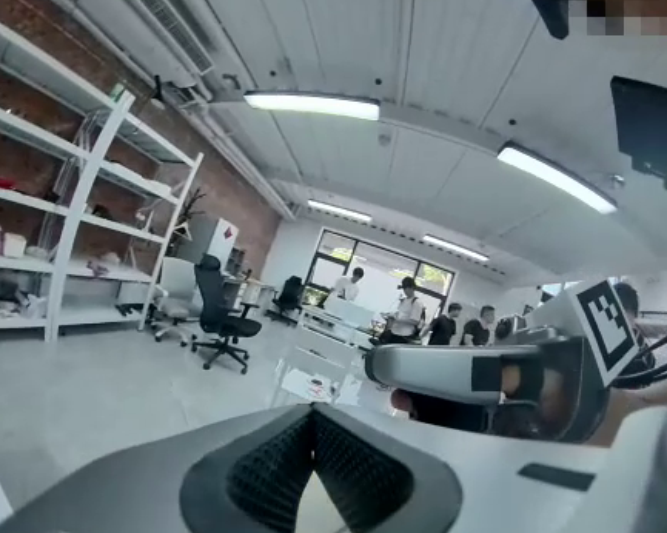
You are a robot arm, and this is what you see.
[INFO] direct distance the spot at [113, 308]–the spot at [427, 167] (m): 3.6
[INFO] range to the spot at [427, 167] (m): 2.5
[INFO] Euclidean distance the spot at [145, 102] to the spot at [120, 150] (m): 0.6
